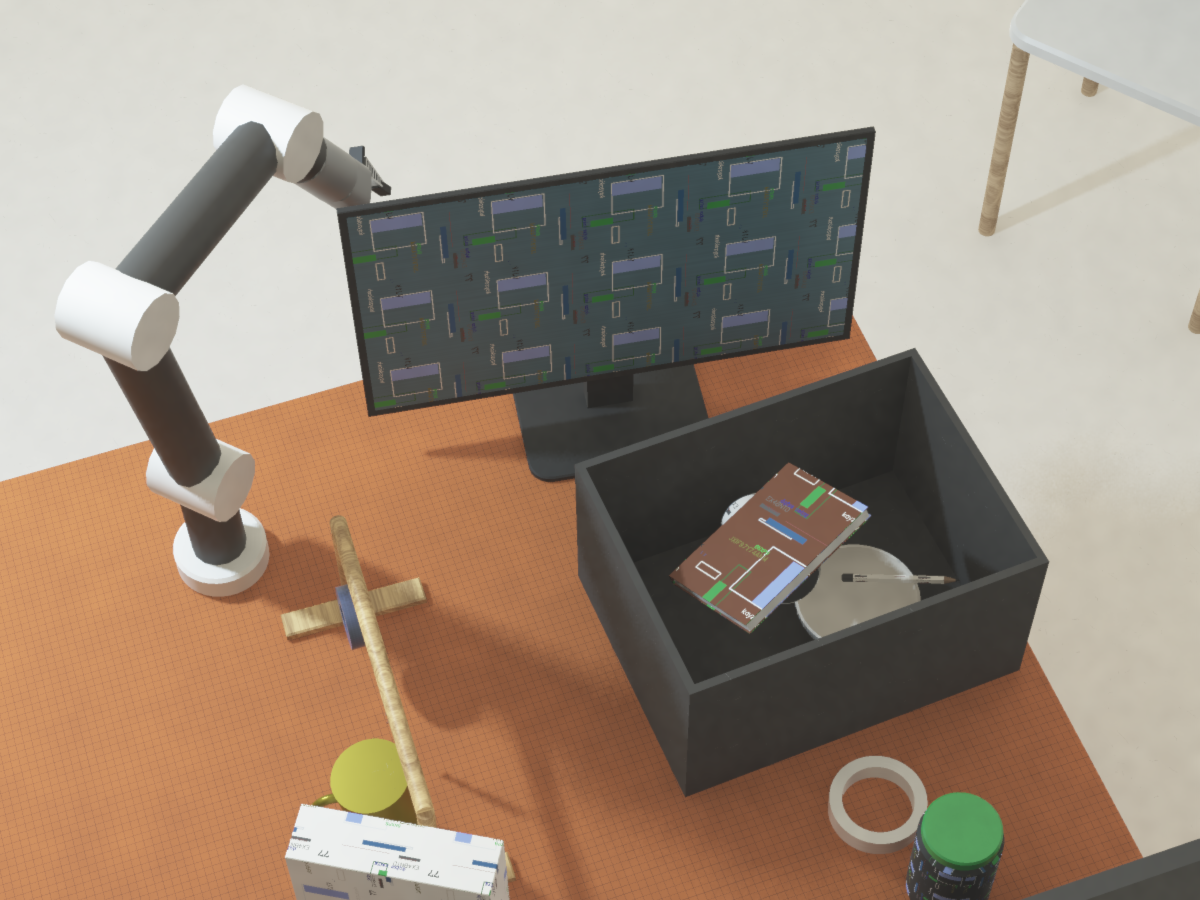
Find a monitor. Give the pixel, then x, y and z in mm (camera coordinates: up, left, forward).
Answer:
[606, 287], at (179, -7, 2538)

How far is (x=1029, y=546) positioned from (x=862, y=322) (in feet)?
4.588

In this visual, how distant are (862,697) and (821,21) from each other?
6.535 ft

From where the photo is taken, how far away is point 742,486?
257.6cm

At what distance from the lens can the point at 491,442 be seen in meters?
2.714

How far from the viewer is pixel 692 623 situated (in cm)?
256.4

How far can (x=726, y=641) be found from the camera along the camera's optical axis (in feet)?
8.366

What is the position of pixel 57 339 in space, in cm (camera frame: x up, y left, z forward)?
(17.8, 87.5, 372.3)

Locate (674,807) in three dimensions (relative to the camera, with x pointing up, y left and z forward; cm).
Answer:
(-37.7, -7.9, 243.6)

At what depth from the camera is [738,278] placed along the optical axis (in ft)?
8.433

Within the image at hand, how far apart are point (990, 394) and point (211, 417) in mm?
1228

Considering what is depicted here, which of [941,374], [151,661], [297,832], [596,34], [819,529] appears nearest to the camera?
[297,832]

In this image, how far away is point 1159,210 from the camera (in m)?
3.860

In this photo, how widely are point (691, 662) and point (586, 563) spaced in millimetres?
158

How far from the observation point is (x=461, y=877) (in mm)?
2059

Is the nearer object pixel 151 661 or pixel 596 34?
pixel 151 661

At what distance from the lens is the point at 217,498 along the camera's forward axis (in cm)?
244.1

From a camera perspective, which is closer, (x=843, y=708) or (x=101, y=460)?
(x=843, y=708)

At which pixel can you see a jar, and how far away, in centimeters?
(955,850), 225.4 centimeters
